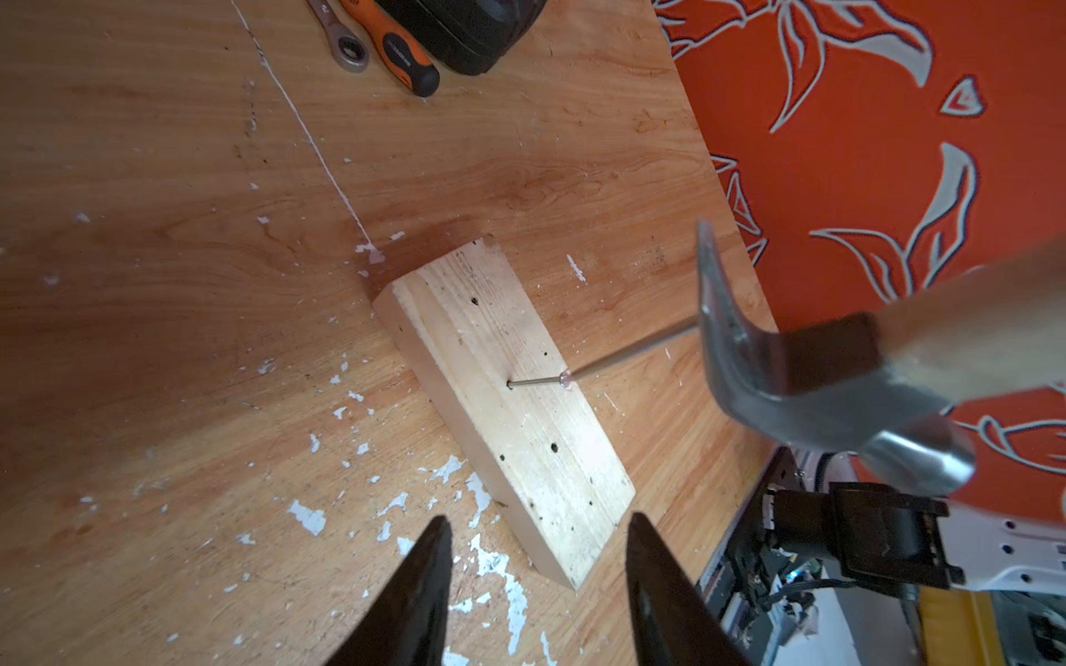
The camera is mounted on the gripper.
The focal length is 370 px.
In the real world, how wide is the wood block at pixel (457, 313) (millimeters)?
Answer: Approximately 71 millimeters.
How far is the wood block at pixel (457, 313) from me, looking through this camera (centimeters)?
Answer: Maybe 21.6 centimeters.
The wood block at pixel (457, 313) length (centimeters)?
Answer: About 19.7 centimeters.
